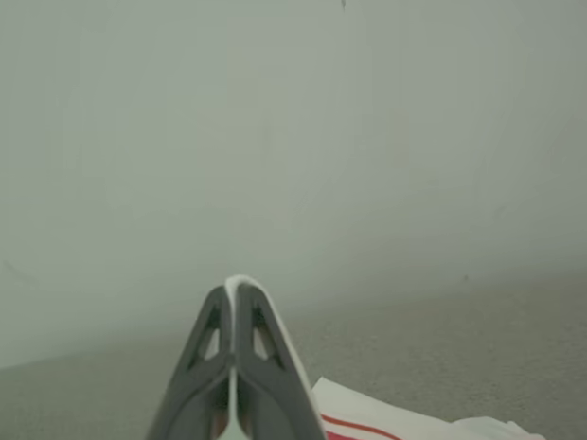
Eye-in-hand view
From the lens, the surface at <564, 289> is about 17 inches away.
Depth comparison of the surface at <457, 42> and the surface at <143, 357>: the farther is the surface at <457, 42>.
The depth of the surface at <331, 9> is 17 inches.
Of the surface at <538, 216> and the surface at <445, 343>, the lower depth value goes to the surface at <445, 343>.
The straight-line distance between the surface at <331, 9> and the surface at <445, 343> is 12 inches.
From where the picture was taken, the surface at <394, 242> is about 21 inches away.
